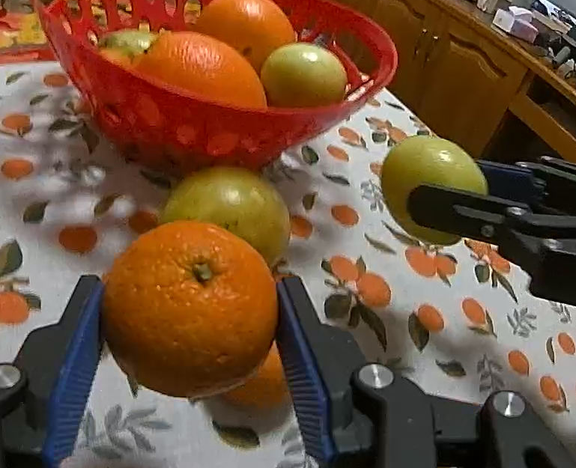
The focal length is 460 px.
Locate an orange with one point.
(191,308)
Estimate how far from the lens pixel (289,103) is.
27.7 centimeters
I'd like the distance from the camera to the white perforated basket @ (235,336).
White perforated basket not visible
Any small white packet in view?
No
